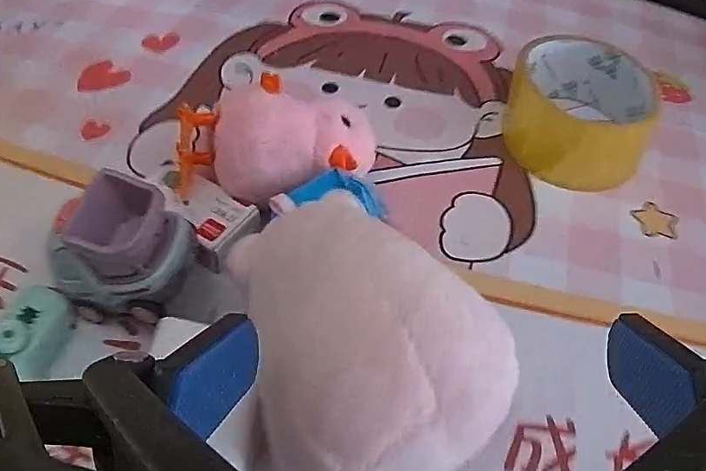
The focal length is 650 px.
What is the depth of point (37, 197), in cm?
26.4
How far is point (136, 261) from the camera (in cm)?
20.2
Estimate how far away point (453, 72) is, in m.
0.386
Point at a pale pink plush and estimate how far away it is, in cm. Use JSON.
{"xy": [276, 143], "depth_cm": 25.4}
